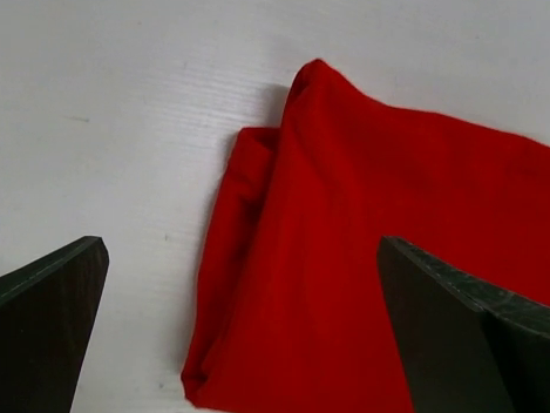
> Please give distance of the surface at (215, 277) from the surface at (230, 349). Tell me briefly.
The real-world distance between the surface at (215, 277) and the surface at (230, 349) is approximately 40 millimeters.
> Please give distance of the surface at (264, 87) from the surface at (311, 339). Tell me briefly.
The real-world distance between the surface at (264, 87) and the surface at (311, 339) is approximately 155 millimeters.
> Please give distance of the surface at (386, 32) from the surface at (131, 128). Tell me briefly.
The real-world distance between the surface at (386, 32) and the surface at (131, 128) is approximately 181 millimeters.
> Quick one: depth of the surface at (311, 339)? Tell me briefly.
The range from the camera to the surface at (311, 339) is 274 millimeters.
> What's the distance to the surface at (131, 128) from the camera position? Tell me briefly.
The estimated depth of the surface at (131, 128) from the camera is 258 millimeters.
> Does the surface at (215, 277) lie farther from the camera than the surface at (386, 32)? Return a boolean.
False
